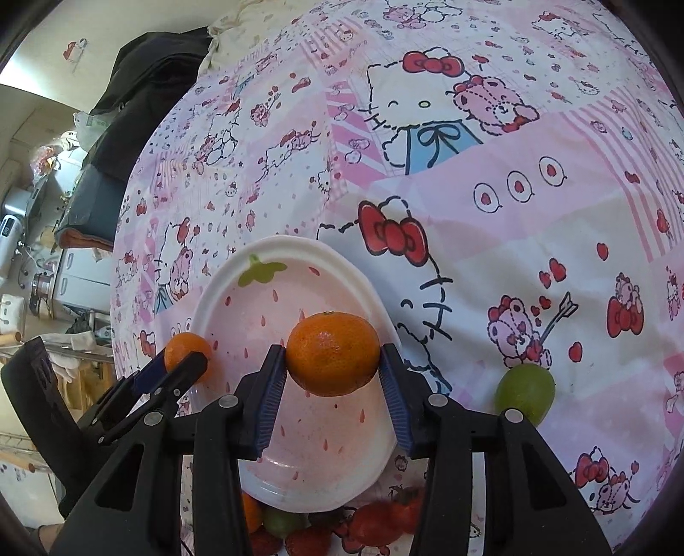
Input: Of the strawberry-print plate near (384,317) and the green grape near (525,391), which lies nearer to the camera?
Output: the green grape
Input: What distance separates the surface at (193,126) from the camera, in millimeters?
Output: 386 millimeters
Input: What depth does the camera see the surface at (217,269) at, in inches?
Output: 8.3 inches
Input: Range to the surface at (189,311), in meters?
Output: 0.243 meters
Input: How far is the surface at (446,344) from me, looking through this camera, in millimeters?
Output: 124 millimeters
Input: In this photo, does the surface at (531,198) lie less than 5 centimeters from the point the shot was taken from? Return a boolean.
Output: false
